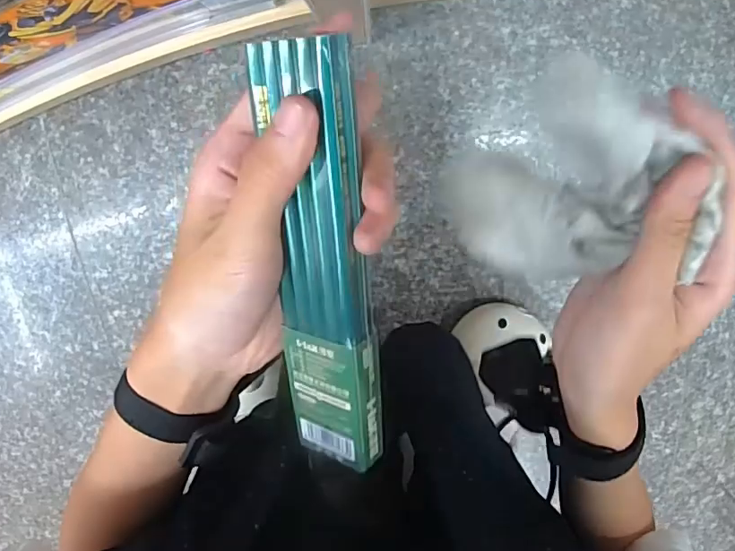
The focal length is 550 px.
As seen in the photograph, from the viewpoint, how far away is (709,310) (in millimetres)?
178

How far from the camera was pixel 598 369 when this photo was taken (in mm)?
197

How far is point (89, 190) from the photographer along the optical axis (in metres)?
0.475

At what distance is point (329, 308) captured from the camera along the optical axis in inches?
7.92

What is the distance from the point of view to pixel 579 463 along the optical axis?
9.72 inches

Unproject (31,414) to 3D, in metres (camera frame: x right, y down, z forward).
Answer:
(-0.403, 0.161, 0.555)

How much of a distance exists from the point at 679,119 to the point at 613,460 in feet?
0.540

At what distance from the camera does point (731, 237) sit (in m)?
0.168

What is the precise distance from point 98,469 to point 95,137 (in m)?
0.334

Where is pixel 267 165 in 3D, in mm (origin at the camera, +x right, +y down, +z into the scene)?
(-30, -34, 165)

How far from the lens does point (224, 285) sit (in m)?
0.189

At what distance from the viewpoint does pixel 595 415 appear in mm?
216

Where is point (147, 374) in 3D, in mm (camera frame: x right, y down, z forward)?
(-95, 42, 221)

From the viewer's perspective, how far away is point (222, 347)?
20.7cm

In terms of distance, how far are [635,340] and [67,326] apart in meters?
0.537
